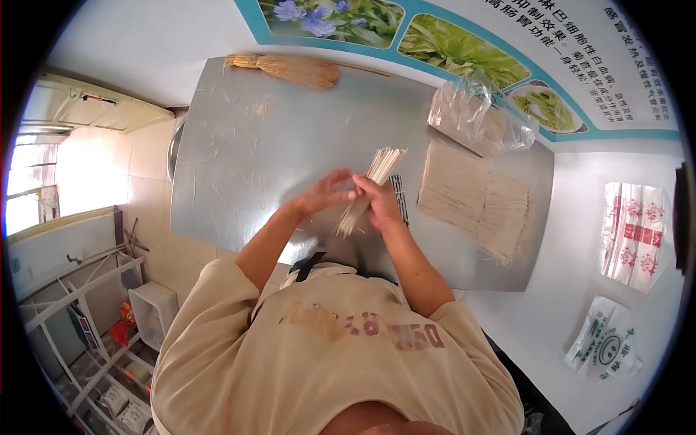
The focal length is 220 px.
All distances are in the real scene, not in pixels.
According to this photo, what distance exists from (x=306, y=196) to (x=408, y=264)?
0.794 ft

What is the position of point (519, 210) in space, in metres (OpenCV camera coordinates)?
(0.699, -0.035, 0.725)

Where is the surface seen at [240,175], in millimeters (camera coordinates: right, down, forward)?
(-352, -140, 651)

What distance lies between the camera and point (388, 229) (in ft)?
1.479

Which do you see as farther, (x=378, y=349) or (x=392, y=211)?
(x=392, y=211)

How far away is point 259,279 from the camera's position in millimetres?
411

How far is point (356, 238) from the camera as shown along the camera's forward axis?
0.841 metres

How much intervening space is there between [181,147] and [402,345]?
2.948 ft

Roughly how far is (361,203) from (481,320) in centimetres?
115.1

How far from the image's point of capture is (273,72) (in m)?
0.581

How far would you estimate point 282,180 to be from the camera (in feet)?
2.229

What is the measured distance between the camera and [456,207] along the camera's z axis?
68.9cm

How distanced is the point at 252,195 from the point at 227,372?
0.584 metres

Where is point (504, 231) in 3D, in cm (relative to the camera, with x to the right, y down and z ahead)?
(61.4, 5.1, 72.8)

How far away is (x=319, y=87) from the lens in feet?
1.968

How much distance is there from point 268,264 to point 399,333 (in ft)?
0.918

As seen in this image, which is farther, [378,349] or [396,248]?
[396,248]

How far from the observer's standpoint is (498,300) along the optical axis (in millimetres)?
949

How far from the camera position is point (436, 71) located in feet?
1.704

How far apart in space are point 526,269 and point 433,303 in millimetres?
780
